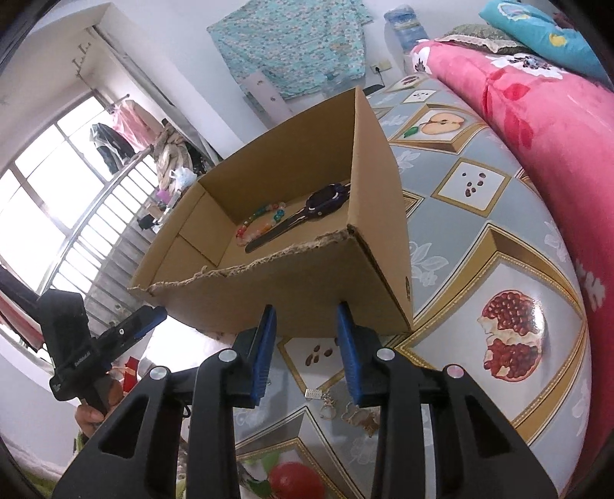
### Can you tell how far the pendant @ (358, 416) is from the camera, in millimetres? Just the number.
127

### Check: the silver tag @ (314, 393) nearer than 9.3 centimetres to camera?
no

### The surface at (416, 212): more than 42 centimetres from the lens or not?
no

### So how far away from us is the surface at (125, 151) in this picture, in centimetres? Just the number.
152.6

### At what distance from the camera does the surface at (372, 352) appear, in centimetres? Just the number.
7.7

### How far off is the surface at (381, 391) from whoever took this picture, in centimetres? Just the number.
6.2

